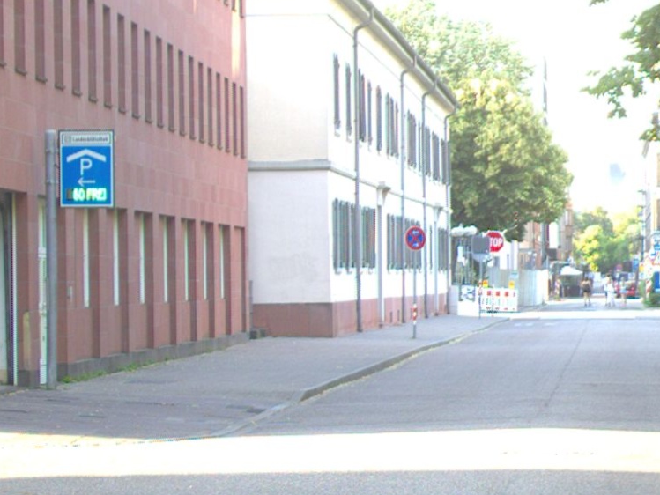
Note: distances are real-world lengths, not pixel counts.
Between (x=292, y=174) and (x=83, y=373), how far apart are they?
31.6 metres

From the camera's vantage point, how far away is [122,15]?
148ft

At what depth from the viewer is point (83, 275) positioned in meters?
39.4

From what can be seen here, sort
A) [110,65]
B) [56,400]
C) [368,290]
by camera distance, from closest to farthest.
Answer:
[56,400] → [110,65] → [368,290]

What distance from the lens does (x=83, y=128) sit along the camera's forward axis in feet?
129

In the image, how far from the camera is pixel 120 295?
45.1 meters

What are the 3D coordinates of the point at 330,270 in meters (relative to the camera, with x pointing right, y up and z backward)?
(0.00, -0.53, -70.70)

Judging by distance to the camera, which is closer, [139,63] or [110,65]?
[110,65]

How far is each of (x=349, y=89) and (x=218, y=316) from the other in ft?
49.9

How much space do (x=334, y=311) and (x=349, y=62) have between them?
5808 mm

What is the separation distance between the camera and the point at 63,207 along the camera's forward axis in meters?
41.1

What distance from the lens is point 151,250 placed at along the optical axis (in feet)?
158

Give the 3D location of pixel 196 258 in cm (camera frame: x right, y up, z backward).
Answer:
(-236, -19, -5405)

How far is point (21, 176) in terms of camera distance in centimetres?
3657

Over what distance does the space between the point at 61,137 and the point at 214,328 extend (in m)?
17.2

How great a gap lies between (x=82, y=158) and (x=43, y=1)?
6.75ft

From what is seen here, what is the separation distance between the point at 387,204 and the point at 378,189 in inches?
133

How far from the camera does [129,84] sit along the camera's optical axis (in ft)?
149

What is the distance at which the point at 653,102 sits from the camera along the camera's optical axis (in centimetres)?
5194

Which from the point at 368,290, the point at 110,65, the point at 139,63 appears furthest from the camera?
the point at 368,290

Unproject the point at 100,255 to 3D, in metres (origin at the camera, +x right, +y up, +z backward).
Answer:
(-3.19, -0.12, -42.42)

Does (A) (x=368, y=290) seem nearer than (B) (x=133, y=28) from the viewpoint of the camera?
No
